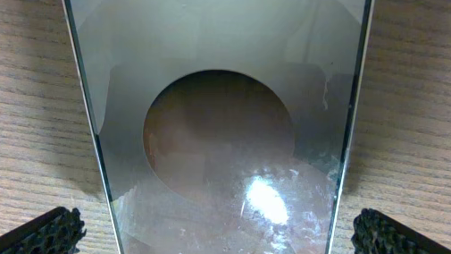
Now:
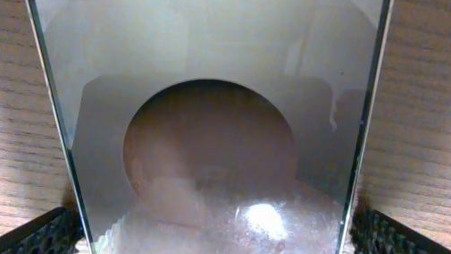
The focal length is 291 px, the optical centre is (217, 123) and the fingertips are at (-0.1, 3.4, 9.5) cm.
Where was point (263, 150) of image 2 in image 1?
[265, 133]
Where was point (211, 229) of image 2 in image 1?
[220, 202]
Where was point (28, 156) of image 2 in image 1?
[58, 139]
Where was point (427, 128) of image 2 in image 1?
[411, 113]
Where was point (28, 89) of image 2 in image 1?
[60, 81]
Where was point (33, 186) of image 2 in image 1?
[62, 167]
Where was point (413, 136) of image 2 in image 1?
[400, 120]
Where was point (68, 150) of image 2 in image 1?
[96, 135]
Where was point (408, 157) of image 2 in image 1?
[395, 140]
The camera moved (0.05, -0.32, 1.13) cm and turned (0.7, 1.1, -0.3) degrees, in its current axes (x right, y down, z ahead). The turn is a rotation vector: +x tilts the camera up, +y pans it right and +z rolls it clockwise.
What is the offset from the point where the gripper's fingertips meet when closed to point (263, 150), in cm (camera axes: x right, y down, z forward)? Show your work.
Same point in image 1: (265, 133)
Lens distortion: small
With the camera's turn undone = (265, 133) rotated by (-0.7, -1.1, 0.3) degrees = (259, 137)
Parallax in y = 137 − 150 = -13 px
Pixels from centre = 137 − 123 = 14 px
Depth = (focal length × move down − pixels from centre × move ahead) ÷ parallax = (291 × (-0.32) − 14 × 1.13) ÷ (-13) = (-93.12 − 15.82) ÷ (-13) = -108.94 ÷ (-13) = 8.4 cm
Right of the camera = (x − centre x) × depth ÷ focal length = (263 − 217) × 8.4 ÷ 291 = 1.3 cm
Down from the camera = (y − centre y) × depth ÷ focal length = (150 − 123) × 8.4 ÷ 291 = 0.8 cm
Offset = (right, down, depth) − fingertips = (1.3, 0.8, 8.4) − (-0.1, 3.4, 9.5) = (1.4, -2.6, -1.1) cm
Between the fingers? no
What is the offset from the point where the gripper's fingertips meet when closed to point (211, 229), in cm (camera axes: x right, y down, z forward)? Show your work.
Same point in image 1: (220, 202)
Lens distortion: small
With the camera's turn undone = (220, 202) rotated by (-0.7, -1.1, 0.3) degrees = (214, 206)
Parallax in y = 206 − 229 = -23 px
Pixels from centre = 206 − 123 = 83 px
Depth = (focal length × move down − pixels from centre × move ahead) ÷ parallax = (291 × (-0.32) − 83 × 1.13) ÷ (-23) = (-93.12 − 93.79) ÷ (-23) = -186.91 ÷ (-23) = 8.1 cm
Right of the camera = (x − centre x) × depth ÷ focal length = (211 − 217) × 8.1 ÷ 291 = -0.2 cm
Down from the camera = (y − centre y) × depth ÷ focal length = (229 − 123) × 8.1 ÷ 291 = 3.0 cm
Offset = (right, down, depth) − fingertips = (-0.2, 3.0, 8.1) − (-0.1, 3.4, 9.5) = (-0.1, -0.4, -1.4) cm
Between the fingers? yes
